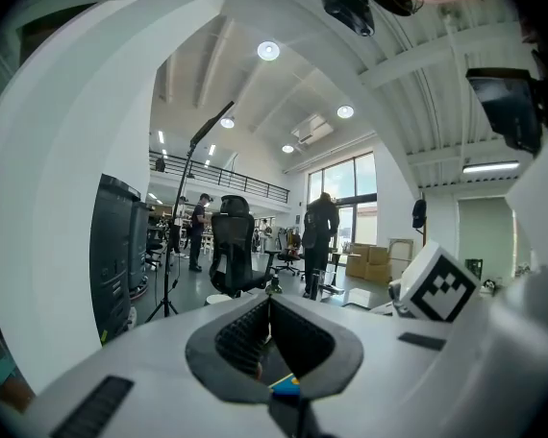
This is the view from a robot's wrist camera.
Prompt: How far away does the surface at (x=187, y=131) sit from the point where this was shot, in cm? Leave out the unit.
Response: 511.9

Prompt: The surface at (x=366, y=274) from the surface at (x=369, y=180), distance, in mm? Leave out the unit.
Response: 3332

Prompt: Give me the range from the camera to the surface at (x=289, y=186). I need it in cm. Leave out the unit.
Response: 716.8

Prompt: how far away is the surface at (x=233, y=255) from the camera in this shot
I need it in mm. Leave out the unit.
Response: 1182

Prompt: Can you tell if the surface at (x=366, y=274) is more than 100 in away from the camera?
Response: yes

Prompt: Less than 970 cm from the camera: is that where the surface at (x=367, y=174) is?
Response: yes

